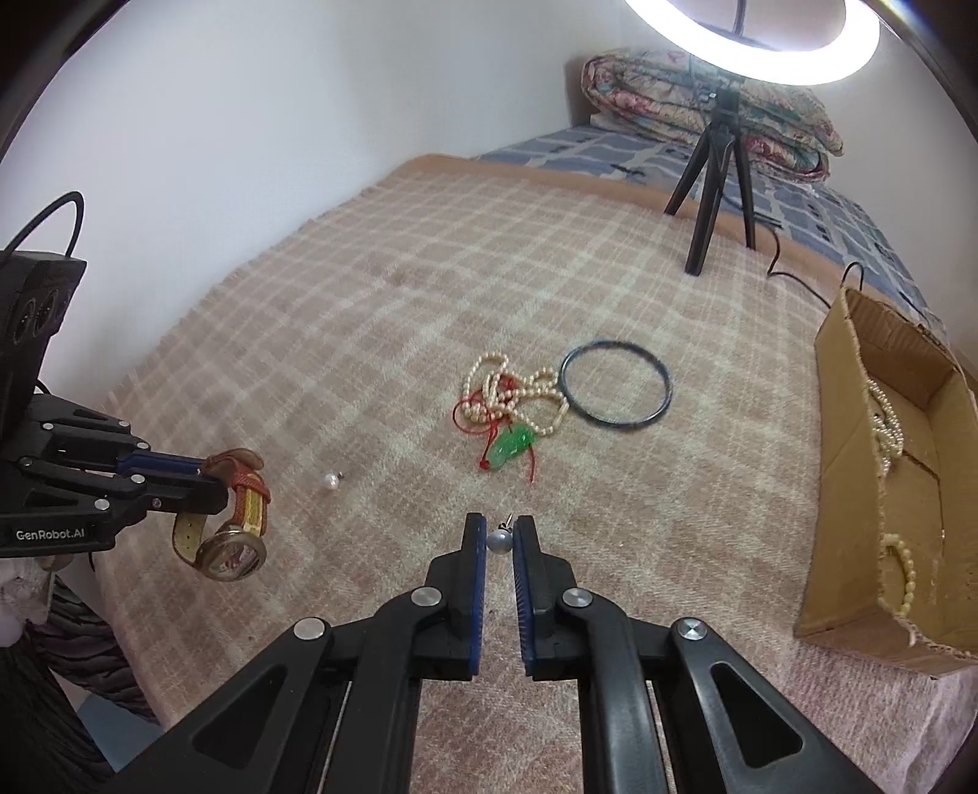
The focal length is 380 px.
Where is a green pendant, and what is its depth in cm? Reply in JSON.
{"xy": [514, 442], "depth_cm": 19.8}
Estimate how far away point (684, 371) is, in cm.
22.0
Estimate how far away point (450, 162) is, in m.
0.507
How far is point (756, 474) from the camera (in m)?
0.171
